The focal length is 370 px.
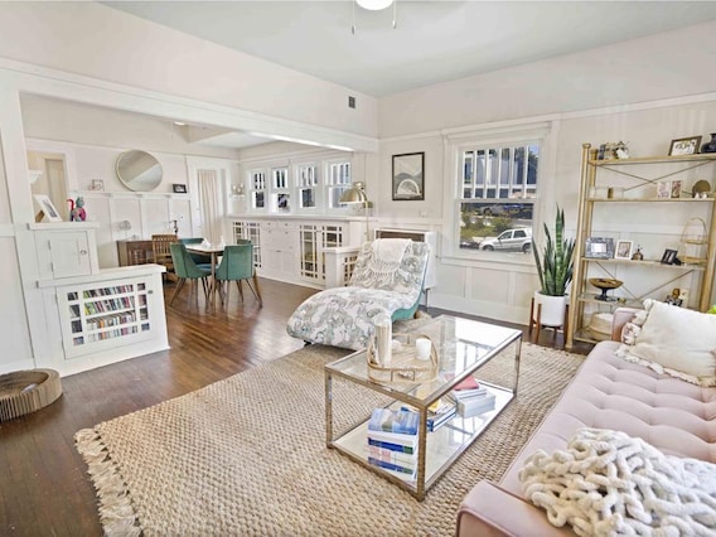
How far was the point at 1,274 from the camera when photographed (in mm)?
2595

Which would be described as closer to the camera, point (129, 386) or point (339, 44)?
point (129, 386)

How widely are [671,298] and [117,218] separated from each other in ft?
23.3

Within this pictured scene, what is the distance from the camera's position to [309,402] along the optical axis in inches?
93.5

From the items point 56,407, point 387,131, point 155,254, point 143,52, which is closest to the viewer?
point 56,407

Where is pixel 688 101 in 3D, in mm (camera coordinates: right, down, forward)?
(2646, -1334, 2874)

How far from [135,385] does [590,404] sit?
279 centimetres

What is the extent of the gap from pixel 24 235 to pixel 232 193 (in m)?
5.08

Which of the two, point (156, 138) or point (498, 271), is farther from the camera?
point (156, 138)

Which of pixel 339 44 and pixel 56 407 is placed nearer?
pixel 56 407

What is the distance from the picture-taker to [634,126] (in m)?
3.13

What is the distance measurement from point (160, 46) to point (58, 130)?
3.55 m

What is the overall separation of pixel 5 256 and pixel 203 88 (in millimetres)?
1922

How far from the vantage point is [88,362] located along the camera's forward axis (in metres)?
2.95

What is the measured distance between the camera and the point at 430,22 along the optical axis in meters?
2.87

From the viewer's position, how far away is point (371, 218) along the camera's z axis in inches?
206

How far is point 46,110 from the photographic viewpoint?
5.30 meters

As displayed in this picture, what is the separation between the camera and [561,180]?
3.56 metres

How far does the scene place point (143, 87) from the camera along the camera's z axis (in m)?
2.97

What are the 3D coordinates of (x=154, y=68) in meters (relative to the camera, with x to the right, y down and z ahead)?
(-1.60, -1.57, 3.03)

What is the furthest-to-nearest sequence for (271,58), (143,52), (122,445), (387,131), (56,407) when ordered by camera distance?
(387,131) > (271,58) > (143,52) > (56,407) > (122,445)

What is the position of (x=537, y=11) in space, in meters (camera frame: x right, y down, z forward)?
(1.31, -1.86, 2.66)

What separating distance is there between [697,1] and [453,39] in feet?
5.51
